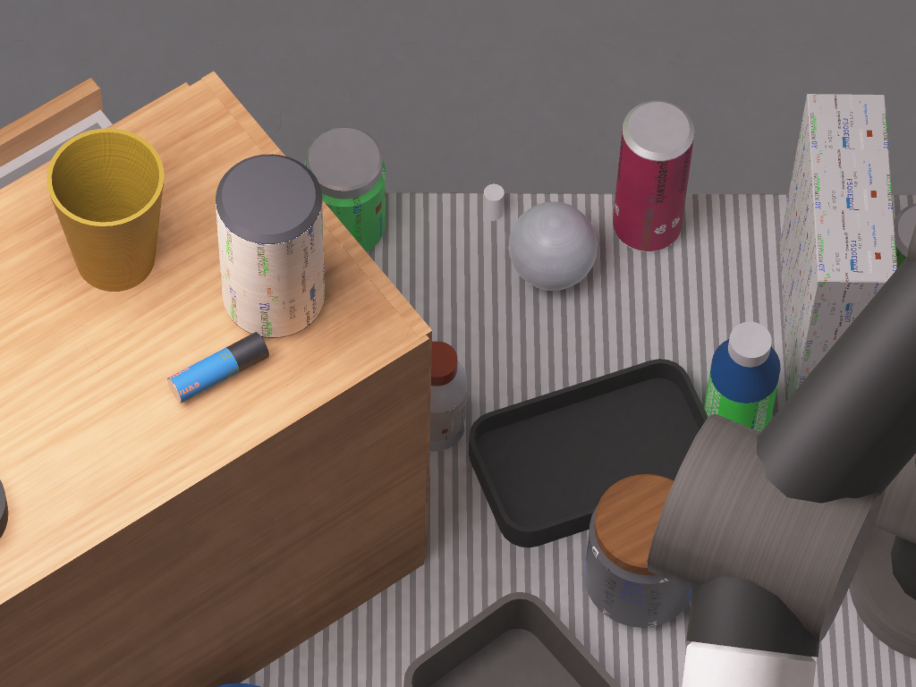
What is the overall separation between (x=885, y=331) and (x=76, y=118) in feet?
2.691

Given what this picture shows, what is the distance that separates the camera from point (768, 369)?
251.0cm

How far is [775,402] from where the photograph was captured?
2.606 m

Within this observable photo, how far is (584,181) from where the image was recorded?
3486 mm

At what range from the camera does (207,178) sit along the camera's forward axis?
231.5 centimetres

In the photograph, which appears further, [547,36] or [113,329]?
[547,36]

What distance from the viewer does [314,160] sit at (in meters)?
2.592

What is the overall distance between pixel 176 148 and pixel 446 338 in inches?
14.67

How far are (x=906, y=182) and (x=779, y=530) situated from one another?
5.167 feet

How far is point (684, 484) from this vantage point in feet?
6.480

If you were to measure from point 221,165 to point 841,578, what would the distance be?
570mm

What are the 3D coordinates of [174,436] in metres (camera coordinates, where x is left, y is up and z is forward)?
(0.179, -0.059, 2.216)

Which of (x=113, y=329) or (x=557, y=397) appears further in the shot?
(x=557, y=397)

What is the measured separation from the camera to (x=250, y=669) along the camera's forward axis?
247.5 cm

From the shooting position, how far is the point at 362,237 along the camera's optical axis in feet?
8.657

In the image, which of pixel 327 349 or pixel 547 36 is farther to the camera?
pixel 547 36

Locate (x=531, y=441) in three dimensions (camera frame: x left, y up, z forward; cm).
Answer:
(-5.4, -7.2, 258.2)
